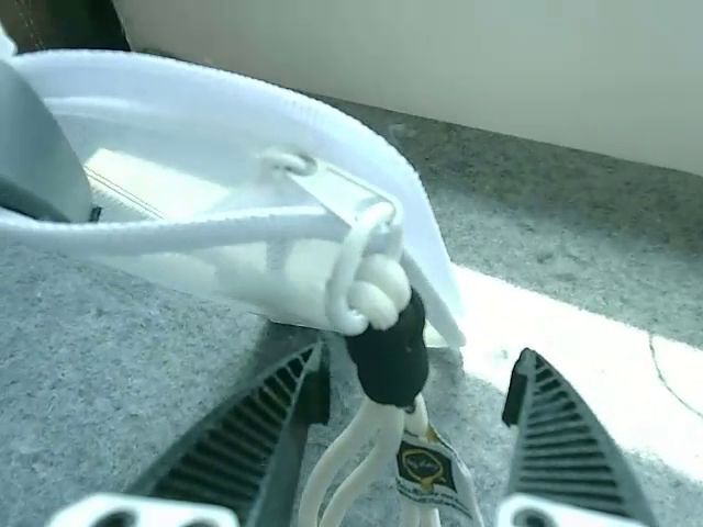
depth reading for the surface at [55, 429]: 10 inches
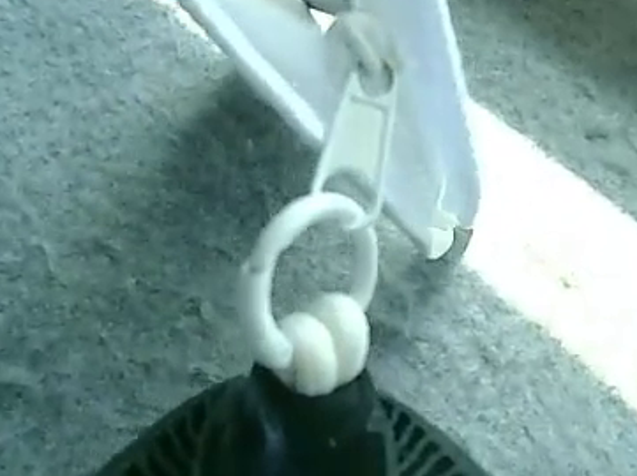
depth reading for the surface at [412, 309]: 10 inches
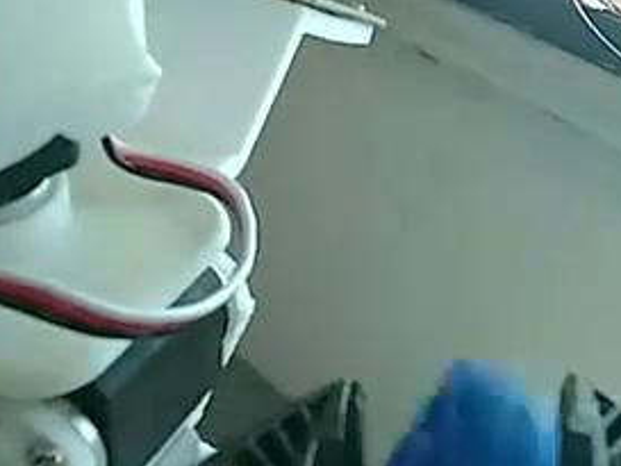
depth reading for the surface at [212, 78]: 7 inches
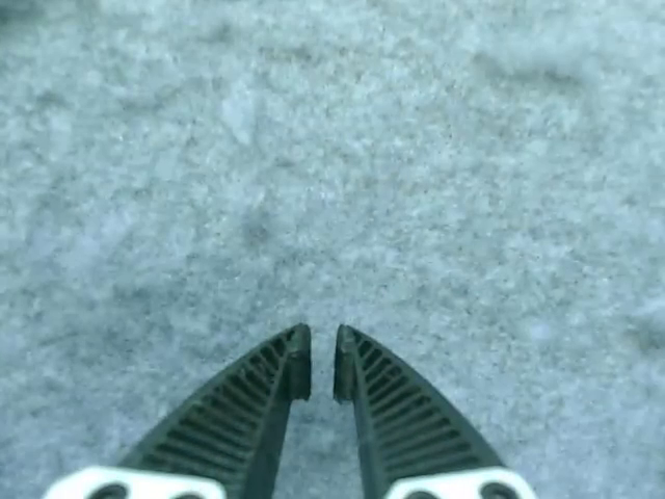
depth reading for the surface at [400, 251]: 6 inches
